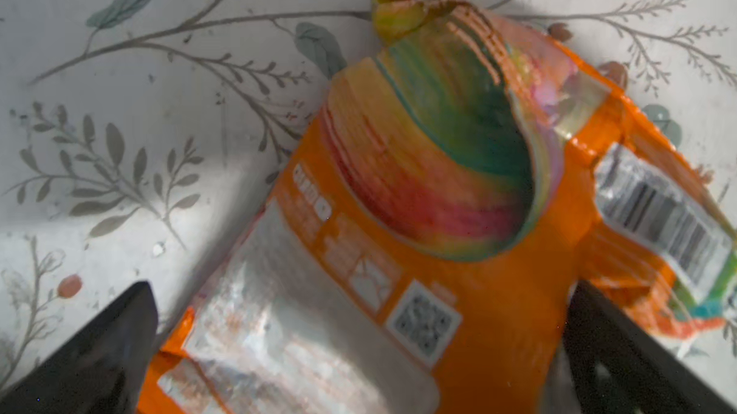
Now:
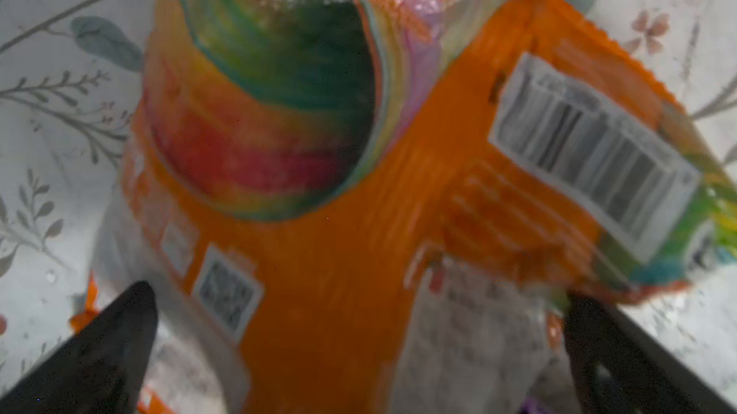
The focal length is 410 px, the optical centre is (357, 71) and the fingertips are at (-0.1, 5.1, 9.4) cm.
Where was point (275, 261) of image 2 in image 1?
[472, 294]
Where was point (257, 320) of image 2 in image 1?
[453, 345]
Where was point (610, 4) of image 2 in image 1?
[684, 151]
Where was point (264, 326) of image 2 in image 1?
[459, 350]
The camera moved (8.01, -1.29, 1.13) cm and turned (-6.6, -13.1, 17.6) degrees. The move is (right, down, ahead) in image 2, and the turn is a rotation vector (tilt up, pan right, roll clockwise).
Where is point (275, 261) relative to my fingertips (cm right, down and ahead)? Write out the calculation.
Match in image 1: (472, 294)
Lens distortion: small
With the camera's turn undone = (472, 294) rotated by (6.6, 13.1, -17.6) degrees = (633, 196)
Disparity in x = 633 - 275 = 358 px
Pixels from centre = 633 - 357 = 276 px
Depth = (focal length * move right - pixels from centre * move ahead) / disparity = (410 * 8.01 - 276 * 1.13) / 358 = (3284.1 - 311.88) / 358 = 2972.22 / 358 = 8.3 cm
Right of the camera ~ -1.6 cm
Down from the camera ~ 3.6 cm
Offset = (right, down, depth) - fingertips = (-1.6, 3.6, 8.3) - (-0.1, 5.1, 9.4) = (-1.5, -1.5, -1.1) cm
Would the fingertips close on that exact spot? no
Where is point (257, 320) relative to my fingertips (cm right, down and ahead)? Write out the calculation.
Match in image 1: (453, 345)
Lens distortion: small
With the camera's turn undone = (453, 345) rotated by (6.6, 13.1, -17.6) degrees = (626, 249)
Disparity in x = 626 - 257 = 369 px
Pixels from centre = 626 - 357 = 269 px
Depth = (focal length * move right - pixels from centre * move ahead) / disparity = (410 * 8.01 - 269 * 1.13) / 369 = (3284.1 - 303.97) / 369 = 2980.13 / 369 = 8.1 cm
Right of the camera ~ -2.0 cm
Down from the camera ~ 4.6 cm
Offset = (right, down, depth) - fingertips = (-2.0, 4.6, 8.1) - (-0.1, 5.1, 9.4) = (-1.9, -0.5, -1.3) cm
Would the fingertips close on that exact spot? maybe
